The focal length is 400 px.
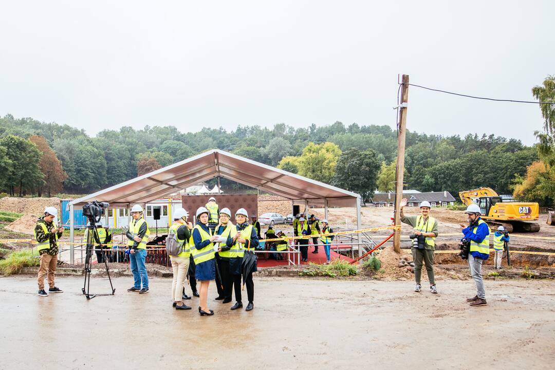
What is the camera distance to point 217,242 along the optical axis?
688 cm

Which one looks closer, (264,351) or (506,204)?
(264,351)

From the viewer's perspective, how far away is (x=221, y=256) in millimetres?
7059

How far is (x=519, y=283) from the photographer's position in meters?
9.79

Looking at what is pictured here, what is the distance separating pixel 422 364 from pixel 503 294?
4880 mm

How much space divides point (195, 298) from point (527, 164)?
3266 inches

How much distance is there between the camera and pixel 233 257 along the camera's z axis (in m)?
6.95

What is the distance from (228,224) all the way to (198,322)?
5.55ft

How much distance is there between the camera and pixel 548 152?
2870 centimetres

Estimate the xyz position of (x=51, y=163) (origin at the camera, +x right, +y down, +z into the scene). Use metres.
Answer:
(-38.04, -3.68, 66.88)

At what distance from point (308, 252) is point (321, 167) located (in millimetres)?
57996

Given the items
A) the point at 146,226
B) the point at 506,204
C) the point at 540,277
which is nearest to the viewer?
the point at 146,226

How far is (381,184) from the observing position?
76.2m

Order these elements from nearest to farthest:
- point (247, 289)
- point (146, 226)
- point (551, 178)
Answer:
point (247, 289)
point (146, 226)
point (551, 178)

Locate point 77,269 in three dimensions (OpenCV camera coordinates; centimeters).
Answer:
(-566, 239, 1122)

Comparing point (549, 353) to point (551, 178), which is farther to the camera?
point (551, 178)

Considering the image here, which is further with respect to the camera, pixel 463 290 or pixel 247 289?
pixel 463 290

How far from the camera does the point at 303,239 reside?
49.7 ft

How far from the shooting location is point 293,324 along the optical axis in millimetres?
6211

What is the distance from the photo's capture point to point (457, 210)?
5181 centimetres

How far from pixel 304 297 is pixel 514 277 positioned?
244 inches

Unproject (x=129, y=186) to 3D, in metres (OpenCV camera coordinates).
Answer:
(-5.10, 0.04, 13.65)

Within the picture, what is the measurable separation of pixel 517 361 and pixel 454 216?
43.3 m
